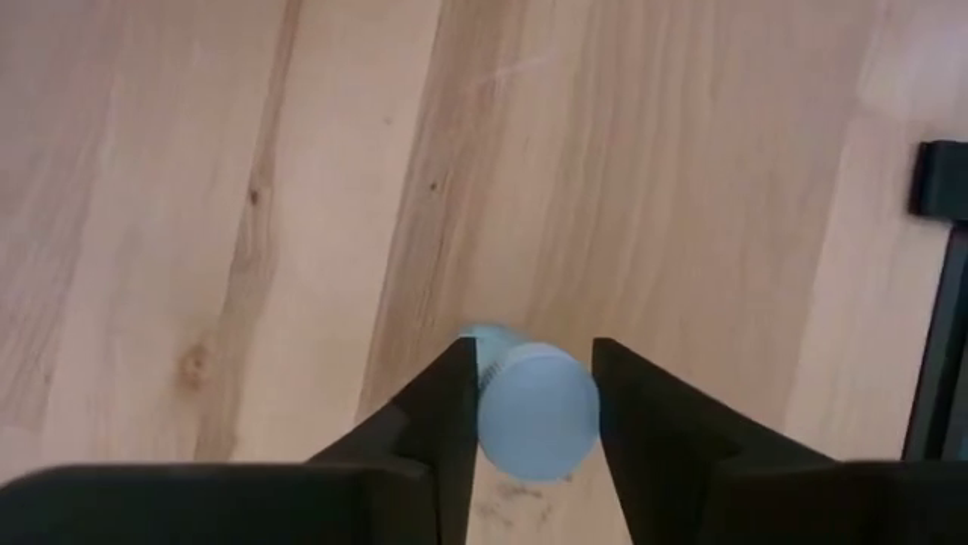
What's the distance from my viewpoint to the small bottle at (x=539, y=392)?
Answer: 0.101m.
